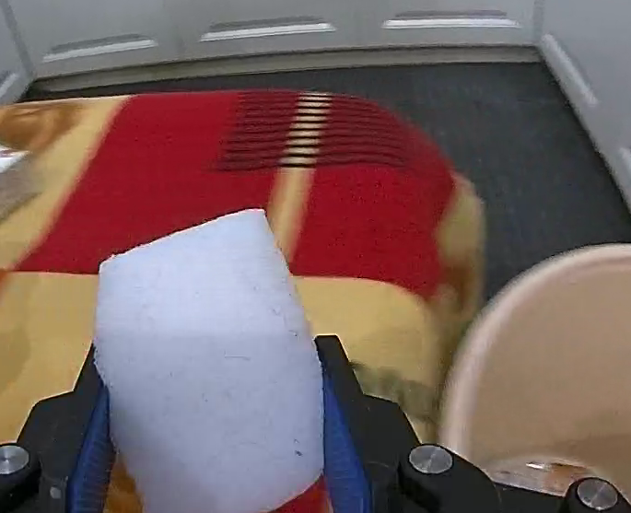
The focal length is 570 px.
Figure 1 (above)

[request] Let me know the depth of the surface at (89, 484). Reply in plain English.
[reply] From the lens, the surface at (89, 484) is about 79 millimeters away.
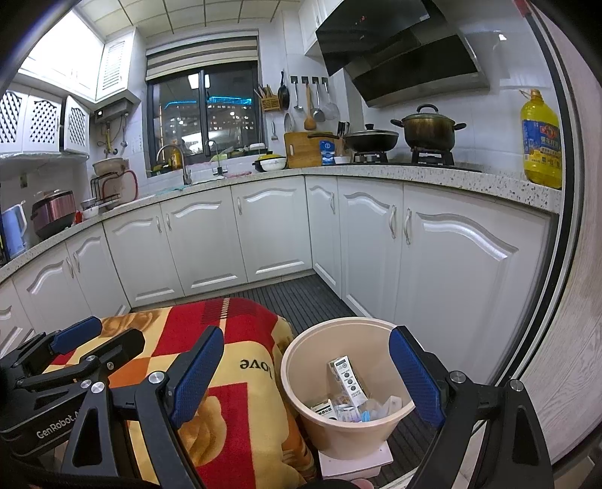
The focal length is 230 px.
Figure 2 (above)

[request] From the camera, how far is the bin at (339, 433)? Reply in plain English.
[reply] The camera sees the bin at (339, 433) at a depth of 292 millimeters.
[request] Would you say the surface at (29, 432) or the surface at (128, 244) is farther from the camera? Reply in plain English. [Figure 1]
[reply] Between the surface at (29, 432) and the surface at (128, 244), the greater distance from the camera belongs to the surface at (128, 244).
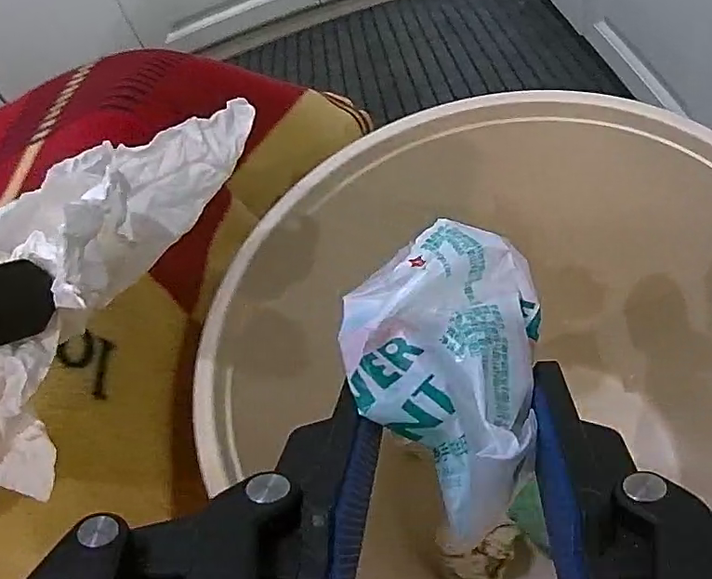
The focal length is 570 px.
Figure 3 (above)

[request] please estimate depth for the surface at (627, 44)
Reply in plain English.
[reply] In camera coordinates, the surface at (627, 44) has a depth of 720 millimeters.
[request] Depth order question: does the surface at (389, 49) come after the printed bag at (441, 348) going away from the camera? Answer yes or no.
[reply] yes
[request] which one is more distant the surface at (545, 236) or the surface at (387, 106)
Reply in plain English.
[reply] Comparing the surface at (545, 236) with the surface at (387, 106), the object at greater depth is the surface at (387, 106).
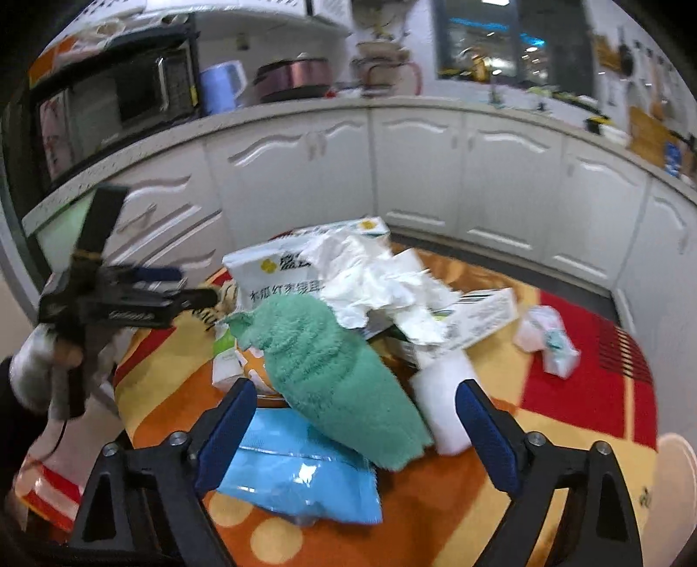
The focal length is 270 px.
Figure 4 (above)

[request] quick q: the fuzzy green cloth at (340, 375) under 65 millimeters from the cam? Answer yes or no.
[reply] no
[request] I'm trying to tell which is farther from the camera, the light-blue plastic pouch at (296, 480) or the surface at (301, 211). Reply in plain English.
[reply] For the light-blue plastic pouch at (296, 480) versus the surface at (301, 211), the deeper object is the surface at (301, 211).
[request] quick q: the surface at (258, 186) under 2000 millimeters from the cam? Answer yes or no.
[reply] yes
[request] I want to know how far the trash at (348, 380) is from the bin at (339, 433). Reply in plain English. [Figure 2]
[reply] The segment joining the trash at (348, 380) and the bin at (339, 433) has a length of 170 millimeters.
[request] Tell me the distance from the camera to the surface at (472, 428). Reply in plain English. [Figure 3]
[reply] The z-distance from the camera to the surface at (472, 428) is 98 millimeters.
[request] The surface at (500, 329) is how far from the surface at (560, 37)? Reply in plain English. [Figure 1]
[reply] The 3D distance between the surface at (560, 37) and the surface at (500, 329) comes to 1107 millimeters.
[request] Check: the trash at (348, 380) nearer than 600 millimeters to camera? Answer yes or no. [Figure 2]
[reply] yes
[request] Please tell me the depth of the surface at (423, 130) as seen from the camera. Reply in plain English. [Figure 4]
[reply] In camera coordinates, the surface at (423, 130) has a depth of 984 millimeters.
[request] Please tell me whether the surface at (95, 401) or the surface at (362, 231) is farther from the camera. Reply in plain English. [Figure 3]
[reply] Between the surface at (95, 401) and the surface at (362, 231), the more distant from the lens is the surface at (362, 231).
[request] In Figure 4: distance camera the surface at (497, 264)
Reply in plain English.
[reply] The surface at (497, 264) has a depth from the camera of 1180 millimeters.
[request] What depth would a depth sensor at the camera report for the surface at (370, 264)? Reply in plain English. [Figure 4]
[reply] The surface at (370, 264) lies at roughly 171 millimeters from the camera.
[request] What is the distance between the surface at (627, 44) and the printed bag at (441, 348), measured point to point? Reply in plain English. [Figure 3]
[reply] The real-world distance between the surface at (627, 44) and the printed bag at (441, 348) is approximately 812 millimeters.
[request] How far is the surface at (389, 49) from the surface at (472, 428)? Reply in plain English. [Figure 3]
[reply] The real-world distance between the surface at (389, 49) and the surface at (472, 428) is approximately 1168 millimeters.
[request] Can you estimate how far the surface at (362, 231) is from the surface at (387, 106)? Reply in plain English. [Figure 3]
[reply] The surface at (387, 106) and the surface at (362, 231) sit about 785 millimeters from each other.
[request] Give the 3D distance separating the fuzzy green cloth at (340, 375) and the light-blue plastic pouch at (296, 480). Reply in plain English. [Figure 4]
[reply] From the fuzzy green cloth at (340, 375) to the light-blue plastic pouch at (296, 480) it is 61 millimeters.
